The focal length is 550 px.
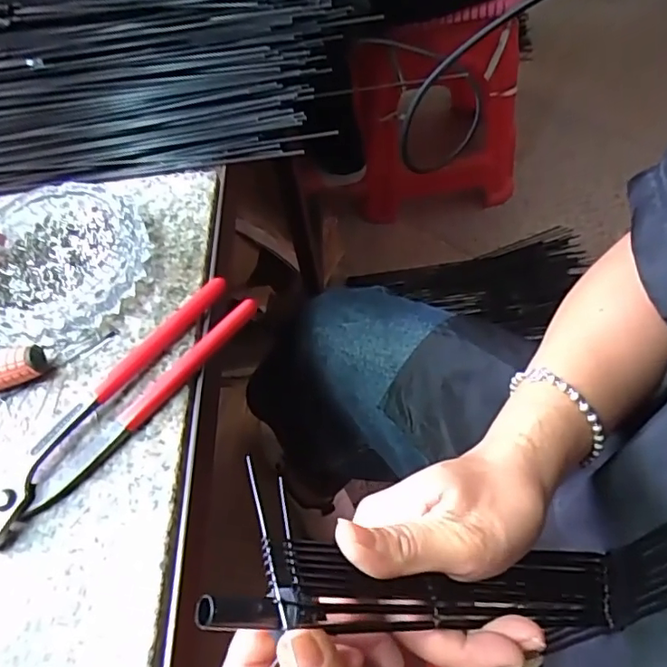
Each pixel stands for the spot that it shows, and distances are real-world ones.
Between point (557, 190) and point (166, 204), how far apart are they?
1431 millimetres

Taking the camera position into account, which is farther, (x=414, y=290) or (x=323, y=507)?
(x=414, y=290)

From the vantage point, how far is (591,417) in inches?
10.68

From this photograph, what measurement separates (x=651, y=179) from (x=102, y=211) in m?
0.354

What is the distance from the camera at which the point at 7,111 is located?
0.487 metres

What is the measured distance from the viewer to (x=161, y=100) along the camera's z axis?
48.0cm

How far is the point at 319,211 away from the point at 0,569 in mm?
1167

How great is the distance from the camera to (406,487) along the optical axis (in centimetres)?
24.3

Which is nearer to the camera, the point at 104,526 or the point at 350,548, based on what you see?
the point at 350,548

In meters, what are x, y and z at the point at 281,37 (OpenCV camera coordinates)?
(-0.046, -0.263, 0.492)

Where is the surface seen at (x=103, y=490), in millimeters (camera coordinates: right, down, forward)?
(-128, 88, 303)

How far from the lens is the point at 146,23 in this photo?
0.510 metres

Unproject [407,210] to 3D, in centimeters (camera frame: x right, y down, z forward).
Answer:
(19.0, -31.6, 143.1)

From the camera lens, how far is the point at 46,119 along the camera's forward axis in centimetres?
48.3

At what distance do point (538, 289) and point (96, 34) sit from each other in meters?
1.030

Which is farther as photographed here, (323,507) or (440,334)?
(323,507)

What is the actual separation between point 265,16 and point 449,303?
0.885m

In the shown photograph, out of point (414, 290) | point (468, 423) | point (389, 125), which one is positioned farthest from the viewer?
point (414, 290)

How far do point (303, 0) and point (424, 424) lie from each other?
394mm

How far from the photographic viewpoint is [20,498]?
29.2 cm

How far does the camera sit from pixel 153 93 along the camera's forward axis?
0.483m

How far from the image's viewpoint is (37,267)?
386 mm

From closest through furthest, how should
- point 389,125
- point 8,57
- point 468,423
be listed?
1. point 468,423
2. point 8,57
3. point 389,125
